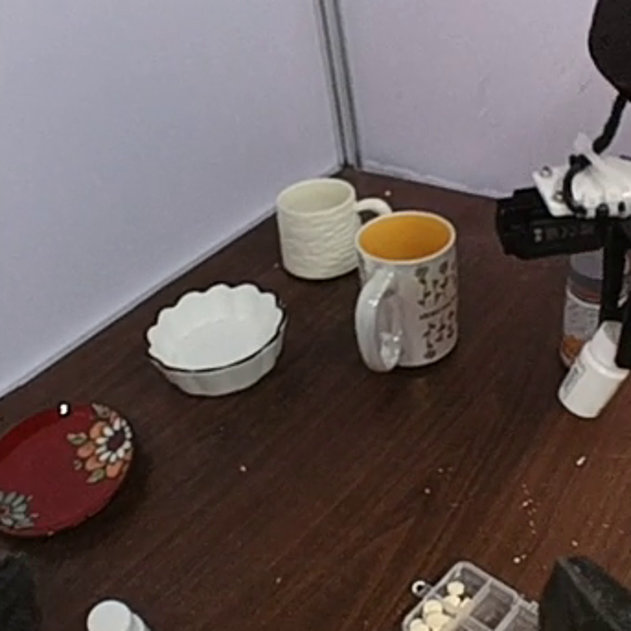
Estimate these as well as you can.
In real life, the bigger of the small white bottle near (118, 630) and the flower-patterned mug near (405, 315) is the flower-patterned mug.
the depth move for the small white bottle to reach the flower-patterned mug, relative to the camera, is farther
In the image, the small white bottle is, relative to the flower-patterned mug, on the left.
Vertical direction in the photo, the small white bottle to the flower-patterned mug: up.
